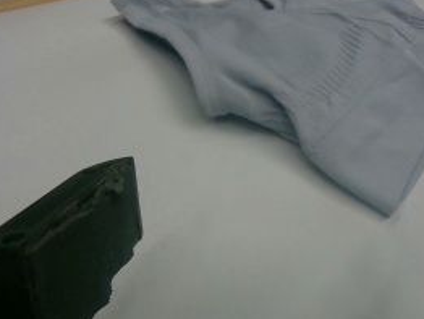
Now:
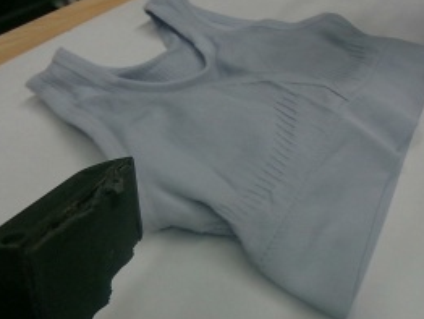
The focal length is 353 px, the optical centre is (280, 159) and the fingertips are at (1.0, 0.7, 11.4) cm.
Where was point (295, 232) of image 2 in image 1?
[349, 132]
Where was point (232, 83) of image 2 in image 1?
[302, 11]
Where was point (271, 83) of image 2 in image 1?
[338, 15]
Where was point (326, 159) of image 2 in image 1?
[384, 84]
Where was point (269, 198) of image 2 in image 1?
[327, 101]
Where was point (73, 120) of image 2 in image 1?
[149, 28]
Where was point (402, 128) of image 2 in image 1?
out of view
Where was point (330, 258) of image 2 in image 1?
[381, 164]
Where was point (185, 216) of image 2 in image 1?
[245, 100]
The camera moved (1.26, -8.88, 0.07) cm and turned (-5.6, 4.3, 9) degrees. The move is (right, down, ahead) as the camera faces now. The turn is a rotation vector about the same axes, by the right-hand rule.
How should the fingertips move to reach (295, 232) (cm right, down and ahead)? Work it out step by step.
Match in image 1: (349, 132)
Lens distortion: small
Corrected for the turn = (349, 132) rotated by (5.6, -4.3, -9) degrees = (315, 89)
Parallax in y = 89 − 232 = -143 px
Pixels from centre = 89 − 159 = -70 px
Depth = (focal length × move down − pixels from centre × move ahead) / parallax = (353 × (-8.88) − (-70) × 0.07) / (-143) = (-3134.64 − (-4.9)) / (-143) = -3129.74 / (-143) = 21.9 cm
Right of the camera = (x − centre x) × depth / focal length = (295 − 280) × 21.9 / 353 = 0.9 cm
Down from the camera = (y − centre y) × depth / focal length = (232 − 159) × 21.9 / 353 = 4.5 cm
Offset = (right, down, depth) − fingertips = (0.9, 4.5, 21.9) − (1.0, 0.7, 11.4) = (-0.1, 3.8, 10.5) cm
Between the fingers? no
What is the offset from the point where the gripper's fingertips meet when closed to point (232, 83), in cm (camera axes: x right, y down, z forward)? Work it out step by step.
Match in image 1: (302, 11)
Lens distortion: small
Corrected for the turn = (302, 11) rotated by (5.6, -4.3, -9) degrees = (249, -31)
Parallax in y = -31 − 83 = -114 px
Pixels from centre = -31 − 159 = -190 px
Depth = (focal length × move down − pixels from centre × move ahead) / parallax = (353 × (-8.88) − (-190) × 0.07) / (-114) = (-3134.64 − (-13.3)) / (-114) = -3121.34 / (-114) = 27.4 cm
Right of the camera = (x − centre x) × depth / focal length = (232 − 280) × 27.4 / 353 = -3.7 cm
Down from the camera = (y − centre y) × depth / focal length = (83 − 159) × 27.4 / 353 = -5.9 cm
Offset = (right, down, depth) − fingertips = (-3.7, -5.9, 27.4) − (1.0, 0.7, 11.4) = (-4.7, -6.6, 16.0) cm
Between the fingers? no
